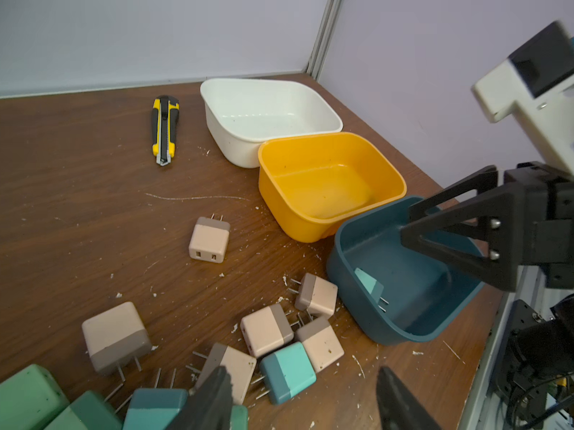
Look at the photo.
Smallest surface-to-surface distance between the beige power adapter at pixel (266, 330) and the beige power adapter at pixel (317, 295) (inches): 1
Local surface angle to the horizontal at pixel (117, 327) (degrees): 1
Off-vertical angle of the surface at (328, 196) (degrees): 89
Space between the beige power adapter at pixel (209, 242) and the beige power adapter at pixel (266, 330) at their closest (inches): 3
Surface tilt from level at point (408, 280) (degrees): 1
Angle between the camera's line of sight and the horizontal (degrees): 46
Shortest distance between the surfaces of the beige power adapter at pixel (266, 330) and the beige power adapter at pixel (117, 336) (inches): 3
